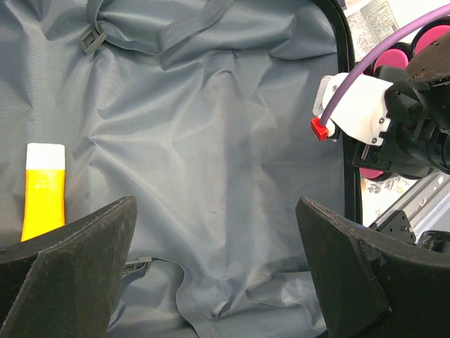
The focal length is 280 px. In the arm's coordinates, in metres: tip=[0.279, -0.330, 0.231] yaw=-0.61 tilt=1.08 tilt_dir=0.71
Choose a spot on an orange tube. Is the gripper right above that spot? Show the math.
Orange tube: at (43, 190)
Spot straight below the gripper: (153, 209)
Gap right in the picture ≈ -0.111 m
Gap up in the picture ≈ 0.018 m
Picture right, in the arm's axes = (cos(yaw), sin(yaw)) = (cos(-0.61), sin(-0.61)) = (0.820, -0.573)
Picture up, in the arm's axes = (-sin(yaw), cos(yaw)) = (0.573, 0.820)
Move = gap right × picture right + gap up × picture up = -0.111 × (0.820, -0.573) + 0.018 × (0.573, 0.820) = (-0.081, 0.078) m
Goal = tip + move = (0.279, -0.330) + (-0.081, 0.078) = (0.198, -0.252) m
Length of the move = √((-0.081)² + 0.078²) = 0.112 m
Lined up (within 0.02 m)? 0.112 ≥ 0.02, so no
